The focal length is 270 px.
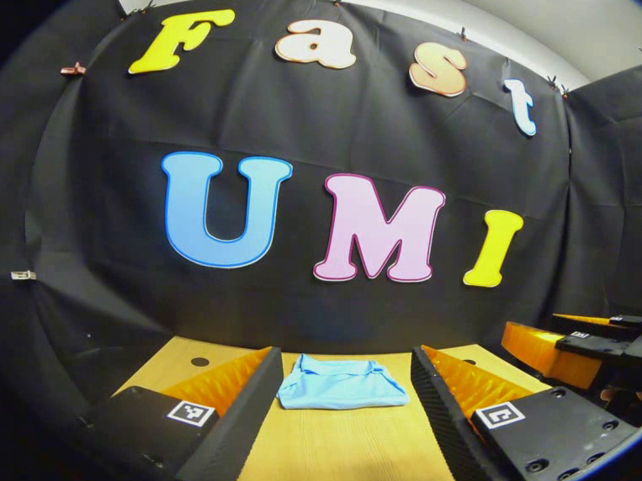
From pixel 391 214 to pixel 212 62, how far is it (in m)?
0.765

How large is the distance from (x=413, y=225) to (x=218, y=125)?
25.33 inches

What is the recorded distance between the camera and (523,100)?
2.543 ft

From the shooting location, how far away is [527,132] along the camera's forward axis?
798mm

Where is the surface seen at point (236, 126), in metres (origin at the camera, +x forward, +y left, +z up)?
(0.647, 0.237, 0.340)

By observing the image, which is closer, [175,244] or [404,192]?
[175,244]

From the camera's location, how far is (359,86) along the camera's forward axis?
27.00 inches

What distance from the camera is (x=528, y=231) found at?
33.59 inches

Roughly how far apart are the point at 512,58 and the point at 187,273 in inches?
64.72

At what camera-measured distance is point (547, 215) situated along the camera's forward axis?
854mm

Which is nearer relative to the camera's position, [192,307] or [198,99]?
[198,99]

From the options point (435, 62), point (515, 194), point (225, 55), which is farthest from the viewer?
point (515, 194)

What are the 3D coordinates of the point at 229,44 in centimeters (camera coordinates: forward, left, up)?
(58.9, 31.5, 67.3)

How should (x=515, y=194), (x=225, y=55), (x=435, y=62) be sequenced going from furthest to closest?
(x=515, y=194) → (x=435, y=62) → (x=225, y=55)

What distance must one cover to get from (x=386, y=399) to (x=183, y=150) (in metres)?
0.913

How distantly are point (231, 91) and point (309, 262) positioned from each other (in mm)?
594

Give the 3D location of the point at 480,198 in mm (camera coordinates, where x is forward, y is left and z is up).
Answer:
(805, -537, 159)

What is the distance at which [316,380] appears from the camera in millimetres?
680

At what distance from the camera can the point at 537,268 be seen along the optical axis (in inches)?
35.05

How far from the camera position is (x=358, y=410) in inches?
21.96

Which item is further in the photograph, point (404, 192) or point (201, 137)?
point (404, 192)

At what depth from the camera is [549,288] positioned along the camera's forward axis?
0.920 meters

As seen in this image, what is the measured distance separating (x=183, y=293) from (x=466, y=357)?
3.194 ft
